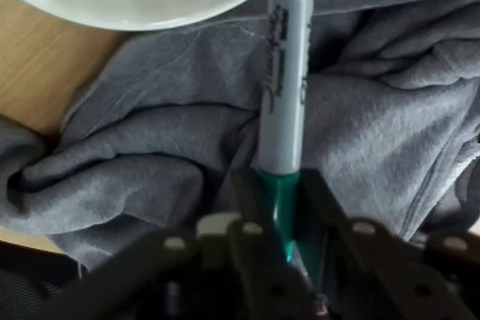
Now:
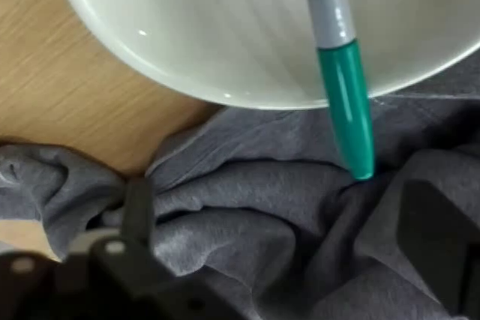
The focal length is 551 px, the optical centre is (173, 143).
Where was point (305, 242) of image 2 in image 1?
[212, 180]
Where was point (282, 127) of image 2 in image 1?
[176, 69]
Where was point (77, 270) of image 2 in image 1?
on the gripper
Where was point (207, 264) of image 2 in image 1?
[127, 210]
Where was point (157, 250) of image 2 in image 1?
[77, 198]
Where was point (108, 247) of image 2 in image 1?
on the gripper
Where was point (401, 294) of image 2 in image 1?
hidden
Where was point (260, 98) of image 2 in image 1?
[131, 19]
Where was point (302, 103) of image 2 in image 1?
[167, 21]
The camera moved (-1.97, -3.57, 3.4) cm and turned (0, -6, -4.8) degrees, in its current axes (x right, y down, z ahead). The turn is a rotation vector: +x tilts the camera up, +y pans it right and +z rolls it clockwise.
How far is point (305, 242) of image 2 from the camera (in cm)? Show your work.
In image 1: (212, 180)
Lens distortion: small
Corrected for the turn = (212, 180) rotated by (0, 6, 4.8) degrees = (267, 186)
Parallax in y = 186 - 242 = -56 px
Pixels from centre = 186 - 143 = 43 px
Depth = (focal length * move down - pixels from centre * move ahead) / parallax = (551 * (-3.57) - 43 * 3.4) / (-56) = (-1967.07 - 146.2) / (-56) = -2113.27 / (-56) = 37.7 cm
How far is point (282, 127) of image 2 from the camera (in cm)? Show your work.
In image 1: (176, 69)
Lens distortion: small
Corrected for the turn = (176, 69) rotated by (0, 6, 4.8) degrees = (240, 71)
Parallax in y = 71 - 127 = -56 px
Pixels from centre = 71 - 143 = -72 px
Depth = (focal length * move down - pixels from centre * move ahead) / parallax = (551 * (-3.57) - (-72) * 3.4) / (-56) = (-1967.07 - (-244.8)) / (-56) = -1722.27 / (-56) = 30.8 cm
